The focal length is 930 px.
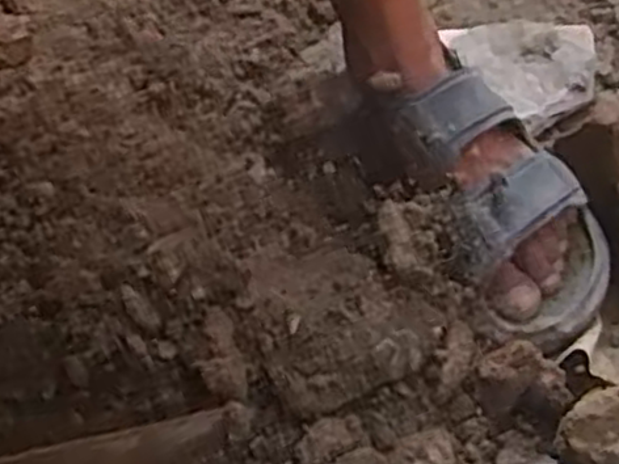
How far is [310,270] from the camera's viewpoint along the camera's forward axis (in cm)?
52.8

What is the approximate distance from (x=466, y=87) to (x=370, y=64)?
0.195 feet

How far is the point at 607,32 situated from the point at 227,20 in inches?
11.52

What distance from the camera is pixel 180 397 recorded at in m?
0.498

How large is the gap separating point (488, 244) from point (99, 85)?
315 millimetres

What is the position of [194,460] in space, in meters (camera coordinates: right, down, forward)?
(-0.060, 0.121, 0.500)

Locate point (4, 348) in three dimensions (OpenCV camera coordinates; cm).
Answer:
(-15.3, 6.0, 50.0)

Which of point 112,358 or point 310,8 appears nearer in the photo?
point 112,358

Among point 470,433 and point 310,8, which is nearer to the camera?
point 470,433

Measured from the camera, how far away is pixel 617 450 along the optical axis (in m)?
0.446

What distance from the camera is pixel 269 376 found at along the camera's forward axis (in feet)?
1.635

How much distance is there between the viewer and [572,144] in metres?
0.572

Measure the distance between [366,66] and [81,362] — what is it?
0.243 metres

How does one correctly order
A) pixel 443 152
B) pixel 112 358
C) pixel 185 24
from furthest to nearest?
pixel 185 24, pixel 443 152, pixel 112 358

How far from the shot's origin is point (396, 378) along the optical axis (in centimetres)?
50.3

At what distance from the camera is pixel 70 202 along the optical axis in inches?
21.63

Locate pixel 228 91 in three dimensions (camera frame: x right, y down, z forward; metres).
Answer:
(-0.056, -0.101, 0.699)

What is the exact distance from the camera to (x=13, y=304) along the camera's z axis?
19.95 inches

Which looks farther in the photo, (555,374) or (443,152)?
(443,152)

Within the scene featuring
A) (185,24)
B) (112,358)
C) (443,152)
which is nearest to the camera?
(112,358)

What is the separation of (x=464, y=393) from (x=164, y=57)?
35.1cm

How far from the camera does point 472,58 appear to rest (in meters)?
0.685

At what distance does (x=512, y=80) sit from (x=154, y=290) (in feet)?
1.043
